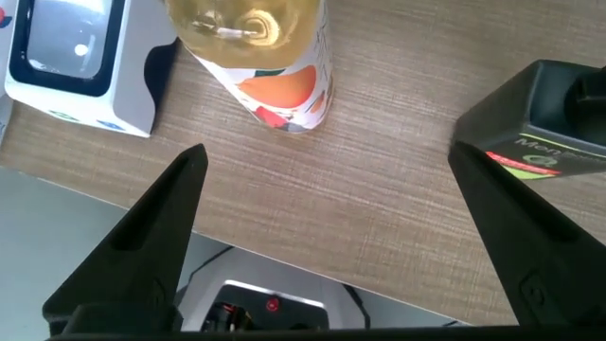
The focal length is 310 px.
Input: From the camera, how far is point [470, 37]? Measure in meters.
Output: I'd estimate 0.249 m.
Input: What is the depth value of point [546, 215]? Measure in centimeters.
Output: Maybe 7.7 cm.
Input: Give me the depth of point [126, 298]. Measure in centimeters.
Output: The depth is 6.5 cm.
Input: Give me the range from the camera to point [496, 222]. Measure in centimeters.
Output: Approximately 9.0 cm.
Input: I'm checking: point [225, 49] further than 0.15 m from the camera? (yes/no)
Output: no
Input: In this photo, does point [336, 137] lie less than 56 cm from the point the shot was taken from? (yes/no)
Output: yes
